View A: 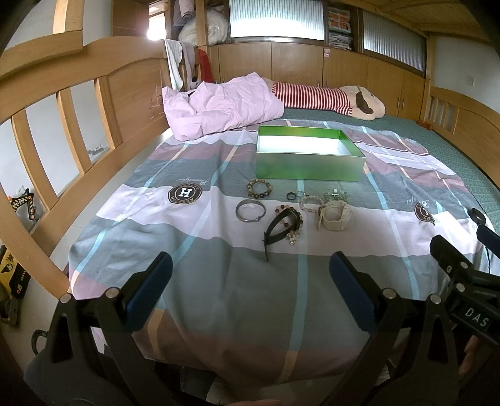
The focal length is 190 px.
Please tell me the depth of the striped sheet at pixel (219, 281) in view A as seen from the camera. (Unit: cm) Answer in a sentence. The striped sheet at pixel (219, 281) in view A sits about 25.8 cm away.
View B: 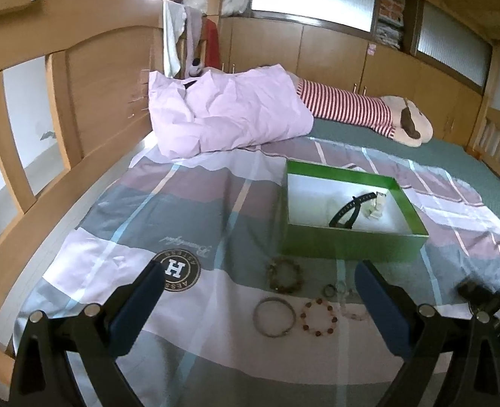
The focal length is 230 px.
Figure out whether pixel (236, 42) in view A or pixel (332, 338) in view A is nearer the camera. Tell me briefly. Pixel (332, 338) in view A, it seems.
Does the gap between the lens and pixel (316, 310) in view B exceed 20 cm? Yep.
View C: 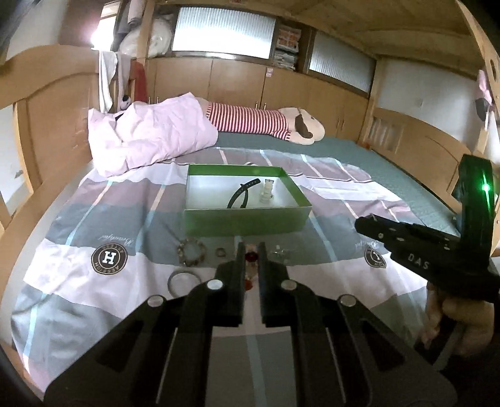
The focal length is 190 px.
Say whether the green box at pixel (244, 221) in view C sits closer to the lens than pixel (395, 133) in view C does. Yep.
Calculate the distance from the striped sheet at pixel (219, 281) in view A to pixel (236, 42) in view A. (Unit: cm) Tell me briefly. Estimated: 155.4 cm.
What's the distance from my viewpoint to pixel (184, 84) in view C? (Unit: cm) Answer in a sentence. Pixel (184, 84) in view C sits about 108.4 cm away.
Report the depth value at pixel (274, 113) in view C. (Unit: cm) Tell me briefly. Close to 116.5 cm.
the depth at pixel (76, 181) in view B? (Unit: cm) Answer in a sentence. I'd say 37.8 cm.
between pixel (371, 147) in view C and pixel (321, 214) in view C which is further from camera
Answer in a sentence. Pixel (371, 147) in view C is the more distant one.
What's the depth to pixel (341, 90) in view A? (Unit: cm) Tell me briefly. Close to 104.8 cm.
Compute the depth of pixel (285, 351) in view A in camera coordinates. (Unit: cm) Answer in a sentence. I'd say 17.4 cm.
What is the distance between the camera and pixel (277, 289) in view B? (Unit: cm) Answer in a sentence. Pixel (277, 289) in view B sits about 32.7 cm away.
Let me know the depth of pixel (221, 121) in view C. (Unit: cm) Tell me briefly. Around 105.6 cm.
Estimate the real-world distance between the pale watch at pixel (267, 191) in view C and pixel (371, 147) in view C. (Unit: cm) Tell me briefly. Approximately 155.7 cm.
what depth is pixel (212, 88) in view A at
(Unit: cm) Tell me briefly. Approximately 74.6 cm.
